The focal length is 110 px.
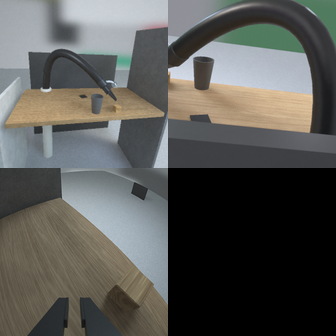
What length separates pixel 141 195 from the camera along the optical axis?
2197mm

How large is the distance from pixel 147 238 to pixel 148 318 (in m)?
1.46

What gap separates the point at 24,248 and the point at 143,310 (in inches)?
8.92

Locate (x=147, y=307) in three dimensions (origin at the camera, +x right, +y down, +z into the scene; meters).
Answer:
(0.098, 0.084, 0.131)

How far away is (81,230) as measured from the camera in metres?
0.22

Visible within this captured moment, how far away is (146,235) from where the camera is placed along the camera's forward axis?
4.480ft

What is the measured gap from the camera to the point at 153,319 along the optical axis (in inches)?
4.69

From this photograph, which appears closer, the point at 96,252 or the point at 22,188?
the point at 96,252

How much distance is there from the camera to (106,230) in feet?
4.41

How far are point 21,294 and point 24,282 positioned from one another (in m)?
0.02

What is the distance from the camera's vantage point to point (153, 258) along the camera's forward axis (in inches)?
44.08

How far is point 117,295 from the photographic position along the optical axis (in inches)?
4.83

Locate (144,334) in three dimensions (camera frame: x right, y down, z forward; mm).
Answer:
(88, 116, 106)

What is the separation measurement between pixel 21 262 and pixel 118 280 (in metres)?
0.16

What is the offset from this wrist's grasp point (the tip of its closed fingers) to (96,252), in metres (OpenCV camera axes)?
(0.030, -0.045, 0.097)

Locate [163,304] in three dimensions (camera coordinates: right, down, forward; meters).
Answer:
(0.136, 0.087, 0.132)

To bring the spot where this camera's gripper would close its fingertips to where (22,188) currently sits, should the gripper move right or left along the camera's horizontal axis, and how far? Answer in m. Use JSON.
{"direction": "left", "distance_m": 0.160}

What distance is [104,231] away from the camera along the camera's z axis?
1.32 metres

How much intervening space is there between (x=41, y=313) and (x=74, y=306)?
46 millimetres

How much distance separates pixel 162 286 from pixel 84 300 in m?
1.21

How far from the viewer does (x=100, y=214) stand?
1.57 m
